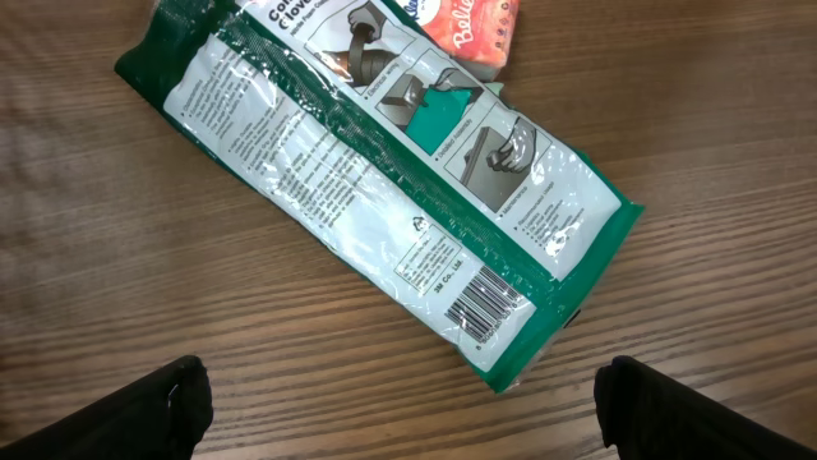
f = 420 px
**Question:** Distance the end effector must still advance to come level with the barcode in mm?
**Answer:** 120

**Question:** Left or right of the gripper: the package at (472, 215)?
**Answer:** right

**Question:** State whether the barcode appears left or right of the gripper.
**Answer:** right

